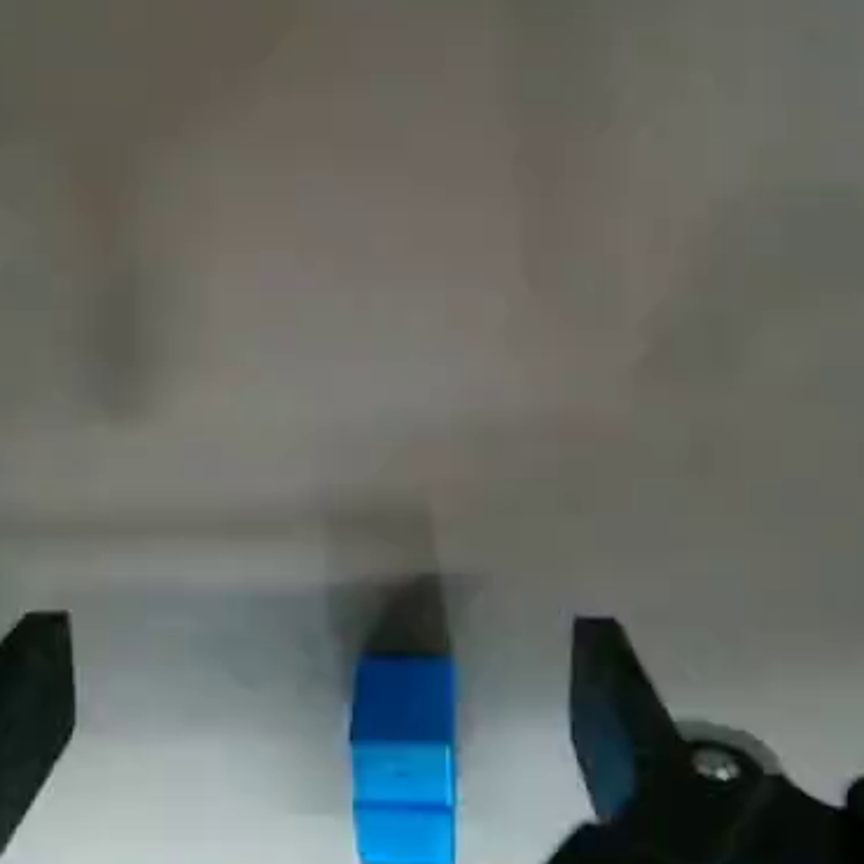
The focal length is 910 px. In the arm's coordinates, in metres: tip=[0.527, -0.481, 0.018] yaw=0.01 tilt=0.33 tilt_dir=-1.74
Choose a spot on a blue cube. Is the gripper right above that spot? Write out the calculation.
Blue cube: pixel (405, 762)
Spot straight below the gripper: (338, 572)
Gap right in the picture ≈ 0.014 m
Gap up in the picture ≈ -0.022 m
Picture right, in the arm's axes = (cos(yaw), sin(yaw)) = (cos(0.01), sin(0.01)) = (1.000, 0.010)
Picture up, in the arm's axes = (-sin(yaw), cos(yaw)) = (-0.010, 1.000)
Move = gap right · picture right + gap up · picture up = 0.014 · (1.000, 0.010) + (-0.022) · (-0.010, 1.000) = (0.014, -0.022) m
Target = tip + move = (0.527, -0.481) + (0.014, -0.022) = (0.541, -0.503) m
Length of the move = √(0.014² + (-0.022)²) = 0.026 m
Lined up (within 0.02 m)? 0.026 ≥ 0.02, so no
